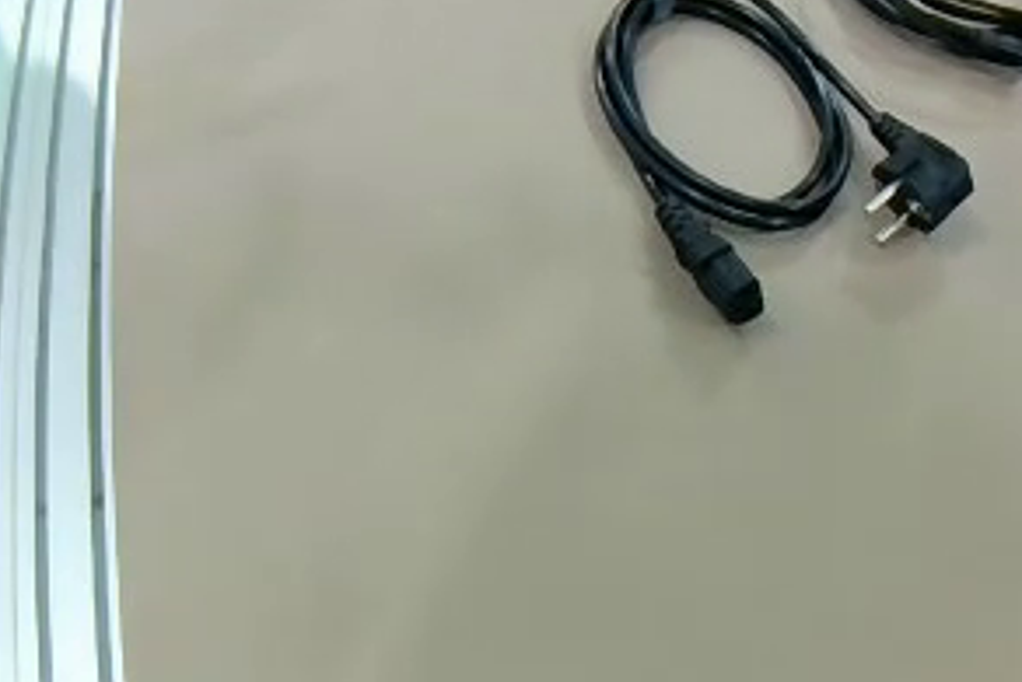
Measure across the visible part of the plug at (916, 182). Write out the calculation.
True size ≈ 4.0 cm
Edges: (875, 179), (970, 187)
Apparent size = √((970 − 875)² + (187 − 179)²) = 95 px
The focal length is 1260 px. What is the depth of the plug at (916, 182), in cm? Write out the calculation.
Distance = focal length × true size / apparent size = 1260 × 4.0 / 95 = 53.1 cm
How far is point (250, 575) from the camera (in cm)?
42.1
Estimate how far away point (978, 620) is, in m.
0.438
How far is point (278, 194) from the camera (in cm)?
49.9
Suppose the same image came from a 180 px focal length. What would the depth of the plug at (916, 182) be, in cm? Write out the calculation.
Distance = focal length × true size / apparent size = 180 × 4.0 / 95 = 7.6 cm
